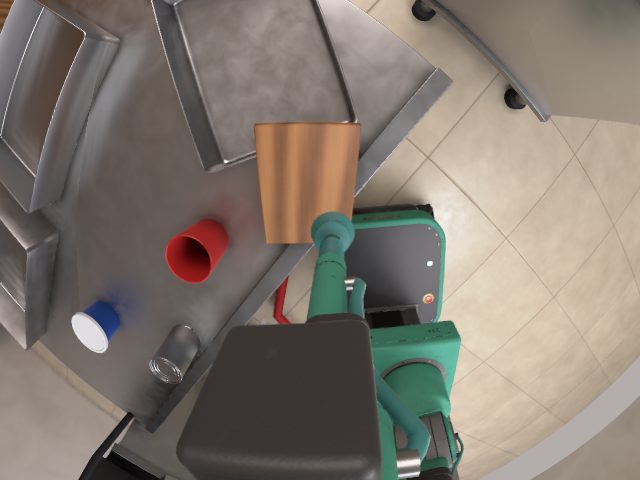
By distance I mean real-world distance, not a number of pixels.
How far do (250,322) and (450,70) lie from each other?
5.277 feet

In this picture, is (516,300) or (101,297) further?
(516,300)

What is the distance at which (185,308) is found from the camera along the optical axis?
21.04 inches

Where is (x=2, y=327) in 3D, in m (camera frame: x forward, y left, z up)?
(1.938, 3.367, -0.928)

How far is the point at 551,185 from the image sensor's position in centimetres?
124.3

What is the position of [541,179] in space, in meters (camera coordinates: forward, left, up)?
(1.239, -1.095, 0.299)

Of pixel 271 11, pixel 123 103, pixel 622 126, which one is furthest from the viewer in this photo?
pixel 622 126

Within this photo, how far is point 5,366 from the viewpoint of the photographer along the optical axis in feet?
5.657

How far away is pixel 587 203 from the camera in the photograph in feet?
4.106

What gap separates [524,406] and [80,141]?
2.958m

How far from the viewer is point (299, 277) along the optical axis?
1519 mm

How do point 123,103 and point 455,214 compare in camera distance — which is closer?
point 123,103

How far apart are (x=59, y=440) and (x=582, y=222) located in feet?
14.319

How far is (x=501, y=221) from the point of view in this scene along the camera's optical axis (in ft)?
4.389

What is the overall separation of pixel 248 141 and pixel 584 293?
213.5 centimetres

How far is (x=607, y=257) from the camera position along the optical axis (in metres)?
1.354

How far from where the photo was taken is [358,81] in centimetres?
37.5

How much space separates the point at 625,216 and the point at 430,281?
147.9 cm

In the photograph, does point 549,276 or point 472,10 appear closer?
point 472,10

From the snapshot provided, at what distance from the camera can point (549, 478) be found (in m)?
2.297

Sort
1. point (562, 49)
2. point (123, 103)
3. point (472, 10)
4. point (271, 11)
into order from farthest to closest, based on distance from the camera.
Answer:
point (472, 10)
point (562, 49)
point (123, 103)
point (271, 11)

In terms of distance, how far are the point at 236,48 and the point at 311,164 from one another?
0.205 meters

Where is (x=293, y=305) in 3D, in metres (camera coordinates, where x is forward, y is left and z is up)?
(1.585, 0.138, -0.341)
